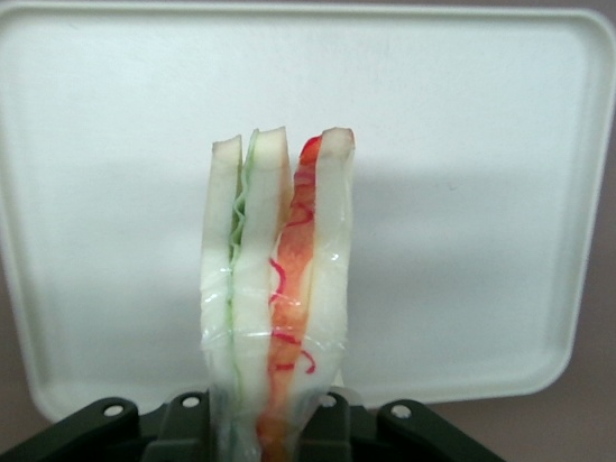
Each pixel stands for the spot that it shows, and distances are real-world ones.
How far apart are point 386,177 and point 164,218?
14.3 cm

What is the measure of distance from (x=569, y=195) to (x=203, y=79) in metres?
0.26

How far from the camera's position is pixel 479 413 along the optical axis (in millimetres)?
341

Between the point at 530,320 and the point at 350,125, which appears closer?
the point at 350,125

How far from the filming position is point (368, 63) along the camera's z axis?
0.26m

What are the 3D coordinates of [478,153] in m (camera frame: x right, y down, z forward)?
(0.112, -0.051, 0.284)

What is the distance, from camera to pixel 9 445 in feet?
0.99

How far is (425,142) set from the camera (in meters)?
0.28

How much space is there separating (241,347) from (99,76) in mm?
206

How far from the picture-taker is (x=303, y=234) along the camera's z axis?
4.82 inches

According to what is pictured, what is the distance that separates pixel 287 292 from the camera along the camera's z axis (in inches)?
4.53

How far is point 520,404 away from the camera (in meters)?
0.34

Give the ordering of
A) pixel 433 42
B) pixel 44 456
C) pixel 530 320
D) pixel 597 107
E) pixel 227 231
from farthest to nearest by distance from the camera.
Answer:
pixel 530 320 > pixel 597 107 > pixel 433 42 > pixel 227 231 > pixel 44 456

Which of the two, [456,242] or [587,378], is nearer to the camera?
[456,242]

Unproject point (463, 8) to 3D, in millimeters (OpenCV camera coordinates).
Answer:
(93, -134, 258)

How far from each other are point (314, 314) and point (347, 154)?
0.172 ft

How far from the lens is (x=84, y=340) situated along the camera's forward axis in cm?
28.5

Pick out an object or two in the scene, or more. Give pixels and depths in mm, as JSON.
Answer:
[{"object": "sandwich", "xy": [276, 290], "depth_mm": 115}]
